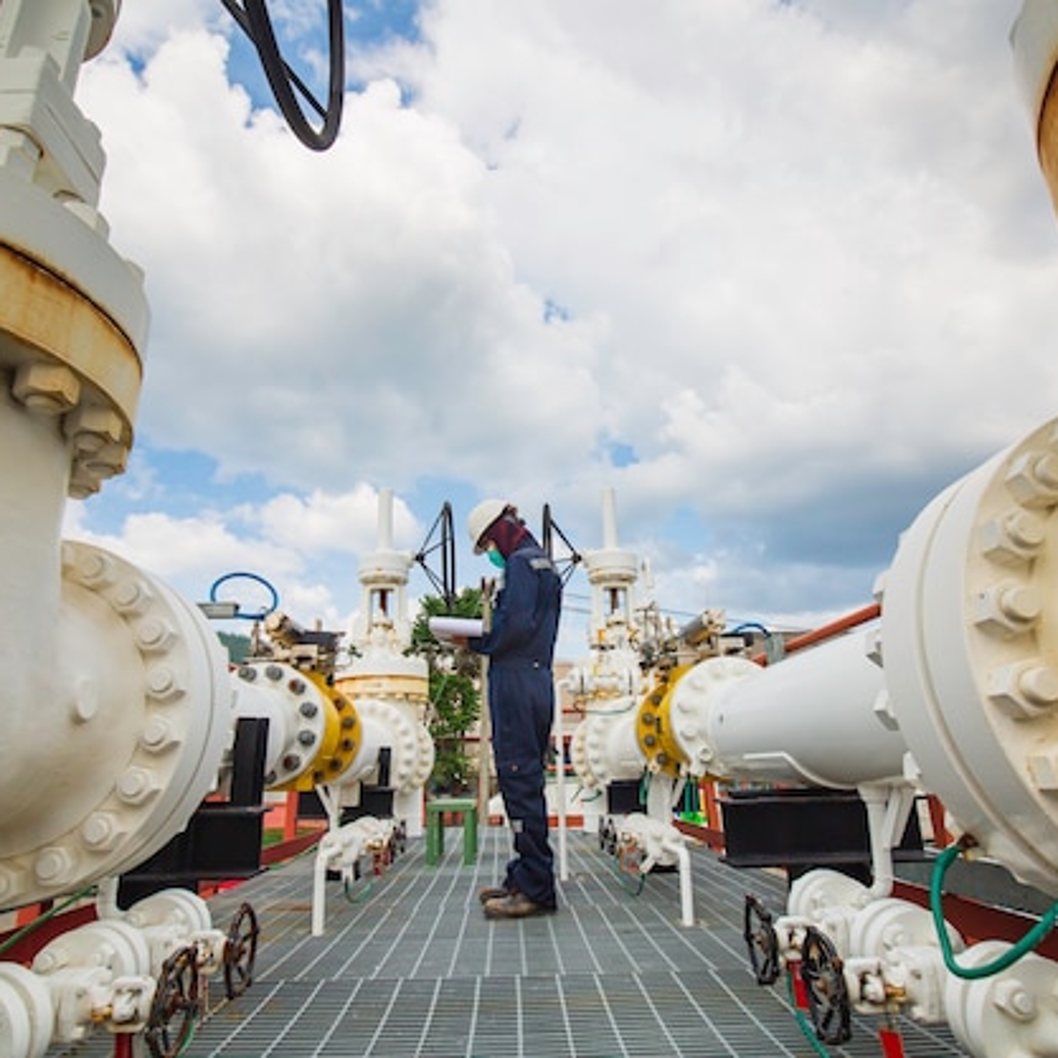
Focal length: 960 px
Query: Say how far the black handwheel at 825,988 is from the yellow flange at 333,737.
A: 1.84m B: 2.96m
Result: B
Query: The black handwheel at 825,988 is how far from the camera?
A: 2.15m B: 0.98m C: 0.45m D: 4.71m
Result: A
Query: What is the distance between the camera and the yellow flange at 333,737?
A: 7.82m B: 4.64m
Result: B
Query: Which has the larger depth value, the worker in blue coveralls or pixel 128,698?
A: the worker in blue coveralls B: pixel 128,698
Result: A
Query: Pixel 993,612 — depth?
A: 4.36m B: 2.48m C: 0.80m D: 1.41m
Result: D
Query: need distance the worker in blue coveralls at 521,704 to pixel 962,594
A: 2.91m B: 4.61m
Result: A
